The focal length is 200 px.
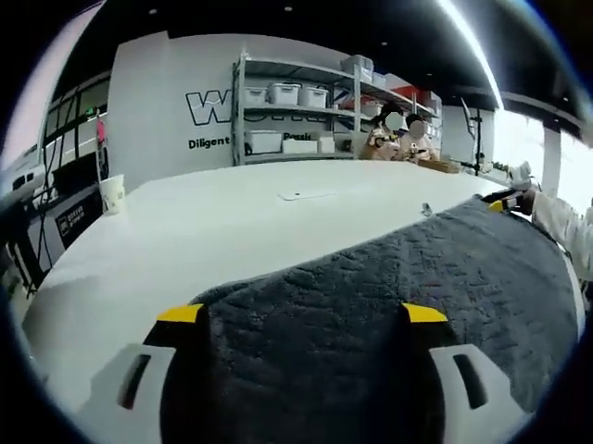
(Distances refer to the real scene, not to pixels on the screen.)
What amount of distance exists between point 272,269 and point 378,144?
170.5 cm

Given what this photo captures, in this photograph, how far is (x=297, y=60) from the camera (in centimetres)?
216.8

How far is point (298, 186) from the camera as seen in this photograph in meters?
0.439

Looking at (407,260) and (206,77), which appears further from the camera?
(206,77)

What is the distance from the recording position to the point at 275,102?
1.788 metres

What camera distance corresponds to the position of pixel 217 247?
0.194 metres

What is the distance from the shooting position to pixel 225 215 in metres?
0.275

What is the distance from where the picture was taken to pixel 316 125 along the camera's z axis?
8.946ft

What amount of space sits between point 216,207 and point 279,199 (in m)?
0.112

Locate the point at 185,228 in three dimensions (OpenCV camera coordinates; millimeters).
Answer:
(-159, 8, 239)

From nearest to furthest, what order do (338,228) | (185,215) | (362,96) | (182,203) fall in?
(338,228) < (185,215) < (182,203) < (362,96)

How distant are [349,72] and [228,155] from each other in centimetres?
216.9

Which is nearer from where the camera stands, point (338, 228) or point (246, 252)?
point (246, 252)

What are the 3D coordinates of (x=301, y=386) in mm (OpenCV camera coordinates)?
(1, 77, 68)

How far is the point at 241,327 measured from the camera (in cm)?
9.9

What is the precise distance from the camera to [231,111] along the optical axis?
6.899 ft

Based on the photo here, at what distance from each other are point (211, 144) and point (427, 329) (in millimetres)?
2606

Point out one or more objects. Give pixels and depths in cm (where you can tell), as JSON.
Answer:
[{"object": "white sleeve", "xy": [561, 227]}, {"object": "white table", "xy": [213, 231], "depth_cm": 22.8}, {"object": "paper cup", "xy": [112, 192]}, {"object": "dark grey textured towel", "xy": [389, 296], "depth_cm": 12.2}]
